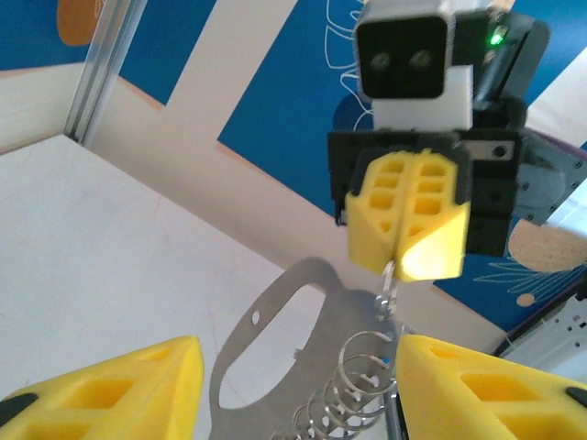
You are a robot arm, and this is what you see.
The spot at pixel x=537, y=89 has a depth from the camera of 59.5 centimetres.
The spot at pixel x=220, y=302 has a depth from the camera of 55.7 centimetres.
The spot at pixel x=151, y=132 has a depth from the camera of 69.3 centimetres.
